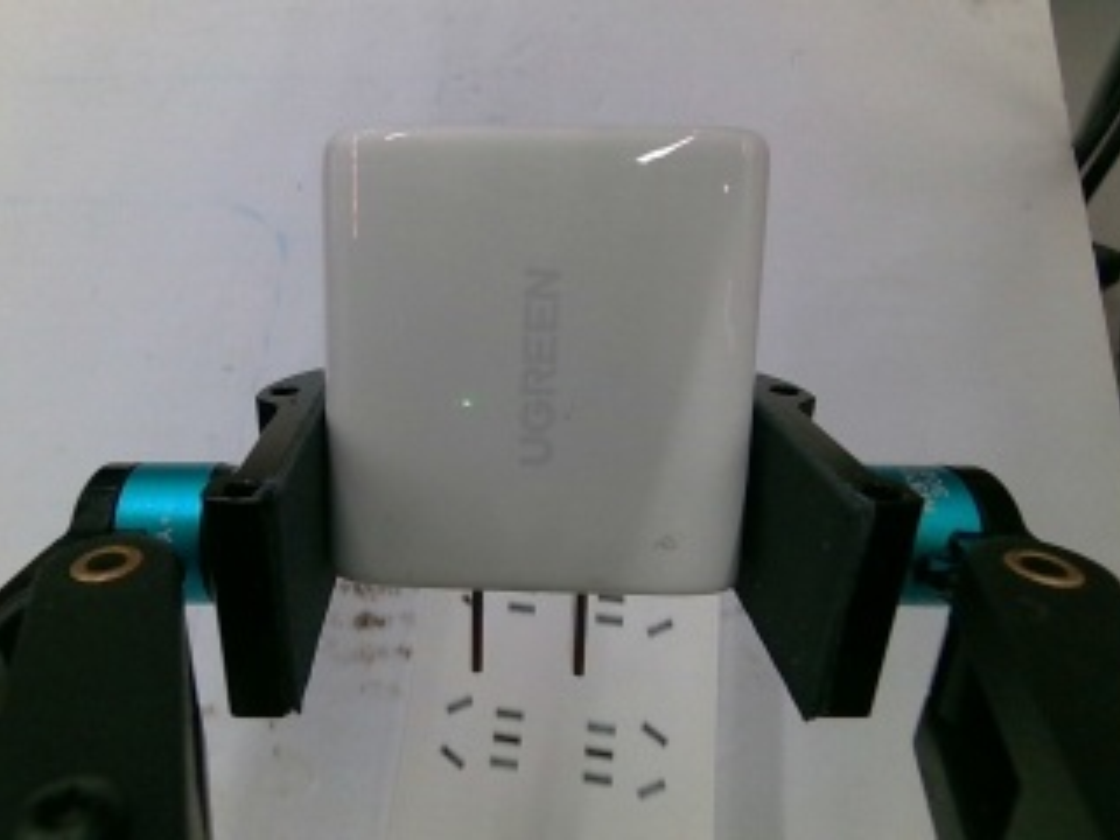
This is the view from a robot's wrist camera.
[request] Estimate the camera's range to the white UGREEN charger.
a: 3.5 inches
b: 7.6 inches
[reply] a: 3.5 inches
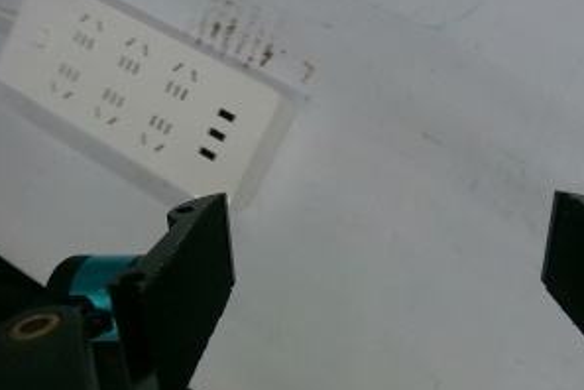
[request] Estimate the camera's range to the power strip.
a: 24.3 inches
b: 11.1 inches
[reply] b: 11.1 inches
